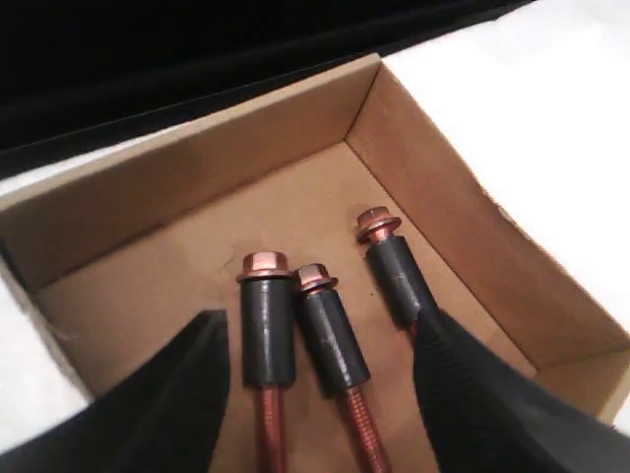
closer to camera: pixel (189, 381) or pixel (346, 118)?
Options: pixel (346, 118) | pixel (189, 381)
pixel (189, 381)
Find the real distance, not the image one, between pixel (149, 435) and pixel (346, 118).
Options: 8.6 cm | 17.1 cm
17.1 cm
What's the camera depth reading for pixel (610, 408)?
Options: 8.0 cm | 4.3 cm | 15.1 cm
15.1 cm
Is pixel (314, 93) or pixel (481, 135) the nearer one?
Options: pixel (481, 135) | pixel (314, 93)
pixel (314, 93)
